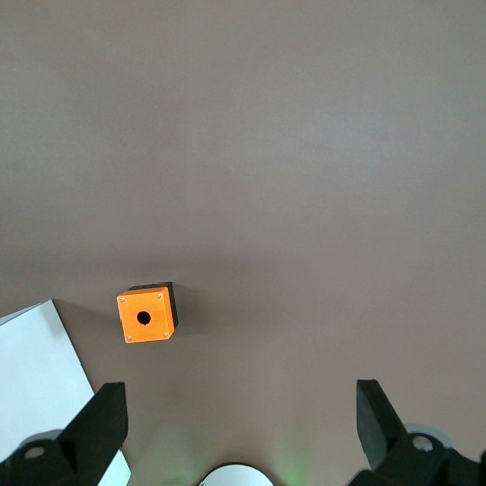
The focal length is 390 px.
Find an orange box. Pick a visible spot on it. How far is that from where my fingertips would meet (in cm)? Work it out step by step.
Where the fingertips would meet: at (241, 387), depth ≈ 16.4 cm
Orange box: at (147, 306), depth ≈ 59.9 cm
Forward = object depth - fingertip depth = 59.9 - 16.4 = 43.5 cm
Right of the fingertips ≈ -17.3 cm
Down from the fingertips ≈ 3.5 cm
Distance = √(forward² + right² + down²) = √(43.5² + (-17.3)² + 3.5²) = 46.9 cm
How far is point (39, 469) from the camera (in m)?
0.096
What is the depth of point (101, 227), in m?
0.645
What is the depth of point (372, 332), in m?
0.664
